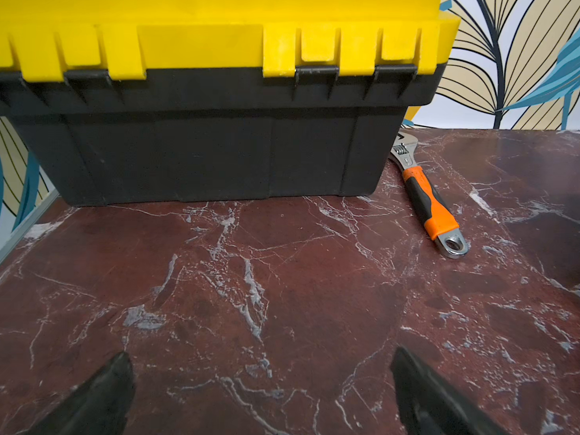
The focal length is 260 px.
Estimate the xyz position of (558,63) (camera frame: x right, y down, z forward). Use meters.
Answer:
(0.383, -0.208, 0.420)

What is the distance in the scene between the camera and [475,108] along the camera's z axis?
45.3 cm

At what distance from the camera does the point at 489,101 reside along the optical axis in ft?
1.468

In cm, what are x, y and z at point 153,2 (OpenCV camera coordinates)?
(-8.7, -12.8, 15.7)

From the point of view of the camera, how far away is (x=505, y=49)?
400mm

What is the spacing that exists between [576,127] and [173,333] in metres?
0.670

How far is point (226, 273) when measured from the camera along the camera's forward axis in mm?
221

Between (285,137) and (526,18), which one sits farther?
(526,18)

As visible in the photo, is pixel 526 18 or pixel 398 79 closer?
pixel 398 79

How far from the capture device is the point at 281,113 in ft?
0.699

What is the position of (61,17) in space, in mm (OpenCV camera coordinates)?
(-146, -120, 151)

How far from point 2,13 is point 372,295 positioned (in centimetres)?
31.2

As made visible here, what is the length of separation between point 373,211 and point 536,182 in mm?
212

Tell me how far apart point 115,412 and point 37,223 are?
0.846 ft

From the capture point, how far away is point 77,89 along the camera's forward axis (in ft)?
0.545

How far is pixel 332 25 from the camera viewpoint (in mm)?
172

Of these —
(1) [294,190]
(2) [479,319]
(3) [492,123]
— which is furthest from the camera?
(3) [492,123]

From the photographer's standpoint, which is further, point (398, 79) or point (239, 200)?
point (239, 200)

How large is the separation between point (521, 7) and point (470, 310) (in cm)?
38.8

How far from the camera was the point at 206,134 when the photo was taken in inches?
8.54

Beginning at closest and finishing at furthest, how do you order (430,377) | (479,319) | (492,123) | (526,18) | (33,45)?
(430,377) < (33,45) < (479,319) < (526,18) < (492,123)

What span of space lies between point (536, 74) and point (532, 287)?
1.161 ft

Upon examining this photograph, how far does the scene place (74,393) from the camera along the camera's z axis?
0.221 ft
